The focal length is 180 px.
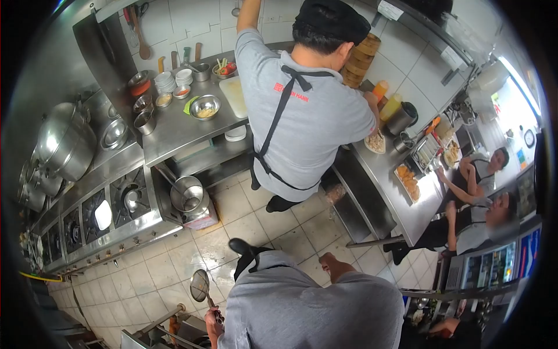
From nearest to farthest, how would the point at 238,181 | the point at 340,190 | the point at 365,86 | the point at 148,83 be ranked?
the point at 148,83, the point at 365,86, the point at 340,190, the point at 238,181

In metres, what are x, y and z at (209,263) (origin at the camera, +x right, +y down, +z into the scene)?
(-0.564, 0.768, 1.326)

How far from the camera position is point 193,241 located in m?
1.39

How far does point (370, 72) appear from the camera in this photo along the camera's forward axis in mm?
967

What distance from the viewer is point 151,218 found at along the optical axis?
2.433 feet

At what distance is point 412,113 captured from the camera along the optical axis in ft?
2.61

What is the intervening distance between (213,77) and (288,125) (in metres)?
0.86

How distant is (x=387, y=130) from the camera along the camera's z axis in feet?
3.22

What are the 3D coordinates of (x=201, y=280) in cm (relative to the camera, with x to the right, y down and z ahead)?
(-43.8, 63.8, 86.0)

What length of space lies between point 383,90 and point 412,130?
32.7 centimetres

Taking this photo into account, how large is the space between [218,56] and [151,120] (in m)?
0.62

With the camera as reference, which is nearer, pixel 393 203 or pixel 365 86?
pixel 393 203

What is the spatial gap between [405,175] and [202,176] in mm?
1509

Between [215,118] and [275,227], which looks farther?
[275,227]

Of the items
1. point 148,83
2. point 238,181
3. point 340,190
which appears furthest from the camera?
point 238,181

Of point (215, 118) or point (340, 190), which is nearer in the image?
point (215, 118)

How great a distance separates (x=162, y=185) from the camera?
926 millimetres

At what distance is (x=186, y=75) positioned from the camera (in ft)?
2.96

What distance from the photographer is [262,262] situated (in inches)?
22.72

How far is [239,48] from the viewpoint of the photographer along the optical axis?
0.46 metres

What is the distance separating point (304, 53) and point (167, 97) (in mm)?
933

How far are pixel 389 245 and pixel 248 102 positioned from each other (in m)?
1.89

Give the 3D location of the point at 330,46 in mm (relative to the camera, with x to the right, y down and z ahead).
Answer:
(133, -310, 341)
